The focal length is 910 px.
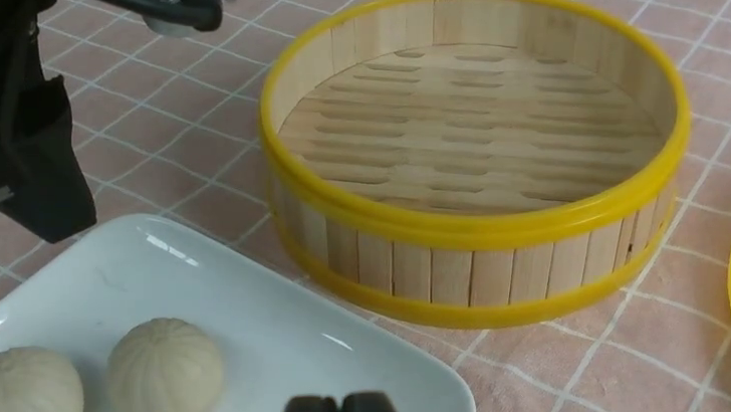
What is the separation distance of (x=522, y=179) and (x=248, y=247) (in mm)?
158

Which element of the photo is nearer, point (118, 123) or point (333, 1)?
point (118, 123)

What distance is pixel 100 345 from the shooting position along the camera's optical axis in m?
0.447

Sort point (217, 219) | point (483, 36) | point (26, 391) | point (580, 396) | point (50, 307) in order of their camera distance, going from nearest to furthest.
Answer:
1. point (26, 391)
2. point (580, 396)
3. point (50, 307)
4. point (217, 219)
5. point (483, 36)

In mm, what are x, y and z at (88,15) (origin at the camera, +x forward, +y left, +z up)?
(774, 238, 164)

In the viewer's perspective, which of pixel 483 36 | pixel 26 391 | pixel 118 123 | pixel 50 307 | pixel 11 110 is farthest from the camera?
pixel 118 123

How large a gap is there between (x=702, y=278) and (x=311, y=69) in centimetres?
25.0

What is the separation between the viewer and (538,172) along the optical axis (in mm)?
506

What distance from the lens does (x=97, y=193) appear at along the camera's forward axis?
0.580 m

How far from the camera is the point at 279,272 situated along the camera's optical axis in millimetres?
498

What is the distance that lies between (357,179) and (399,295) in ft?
0.259

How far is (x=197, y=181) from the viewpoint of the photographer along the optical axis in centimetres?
58.0

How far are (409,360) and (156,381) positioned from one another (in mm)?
114

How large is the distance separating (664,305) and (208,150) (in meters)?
0.304

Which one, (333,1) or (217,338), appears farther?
(333,1)

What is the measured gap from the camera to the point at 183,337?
0.394 m

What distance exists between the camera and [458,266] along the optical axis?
429 millimetres

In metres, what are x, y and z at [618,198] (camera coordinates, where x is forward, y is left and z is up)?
(0.428, -0.115, 0.003)

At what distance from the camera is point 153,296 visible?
47.3 centimetres

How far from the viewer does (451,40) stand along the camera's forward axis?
0.600m

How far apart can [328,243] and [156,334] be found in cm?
10.5

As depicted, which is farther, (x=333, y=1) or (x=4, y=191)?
(x=333, y=1)

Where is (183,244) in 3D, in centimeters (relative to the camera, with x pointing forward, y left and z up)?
(49.5, 10.0, -2.1)
